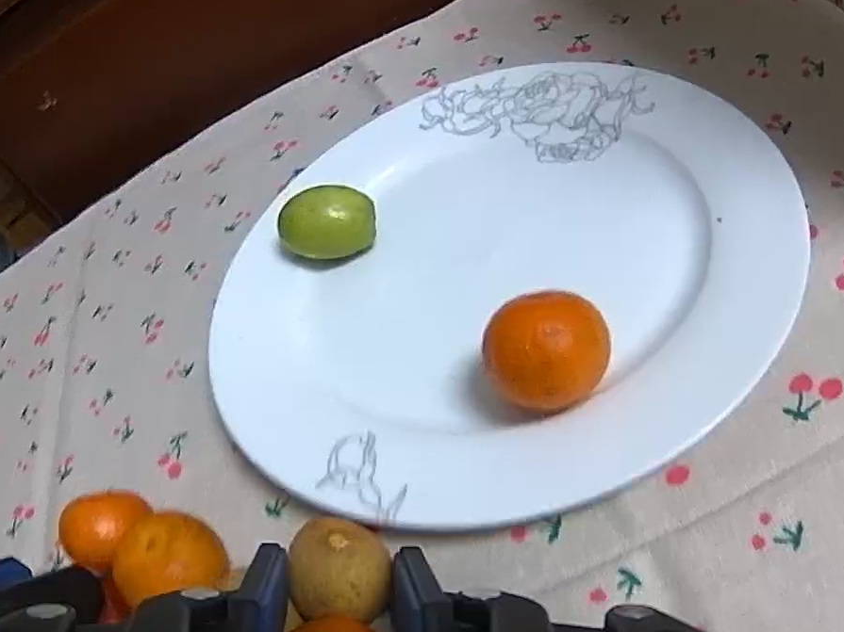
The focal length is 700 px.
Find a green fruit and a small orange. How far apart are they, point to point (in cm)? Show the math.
Green fruit: pixel (326, 222), depth ≈ 24.6 cm
Small orange: pixel (169, 549), depth ≈ 18.6 cm
Offset across the image ≈ 11.3 cm
Depth offset = 24.6 - 18.6 = 6.0 cm
Total distance = √(offset across the image² + depth offset²) = √(11.3² + 6.0²) = 12.8 cm
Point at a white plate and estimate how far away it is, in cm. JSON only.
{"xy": [625, 188], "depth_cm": 21.4}
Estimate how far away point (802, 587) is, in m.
0.125
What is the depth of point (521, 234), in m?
0.225
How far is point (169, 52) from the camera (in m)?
0.383
